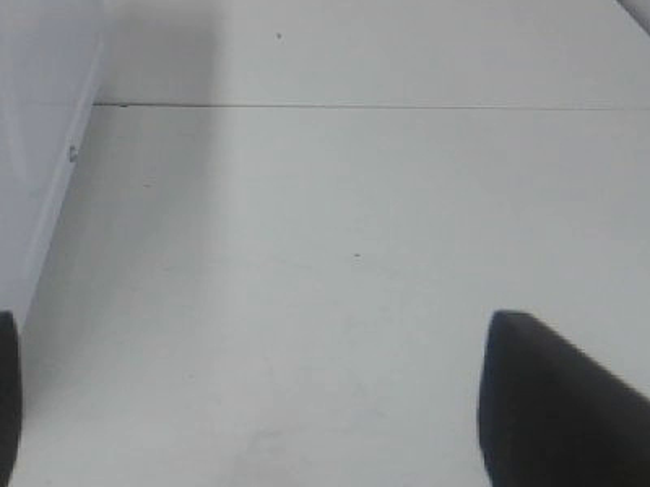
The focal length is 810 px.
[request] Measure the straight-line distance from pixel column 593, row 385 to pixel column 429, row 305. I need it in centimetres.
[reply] 27.6 centimetres.
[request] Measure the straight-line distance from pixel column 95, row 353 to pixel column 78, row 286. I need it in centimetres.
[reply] 4.4 centimetres.
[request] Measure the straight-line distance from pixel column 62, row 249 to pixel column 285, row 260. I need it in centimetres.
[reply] 10.8 centimetres.
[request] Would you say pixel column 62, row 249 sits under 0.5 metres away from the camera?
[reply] Yes.
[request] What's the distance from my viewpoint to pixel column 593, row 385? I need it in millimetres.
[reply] 102 millimetres.
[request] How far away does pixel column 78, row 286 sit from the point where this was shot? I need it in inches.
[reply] 14.5 inches.
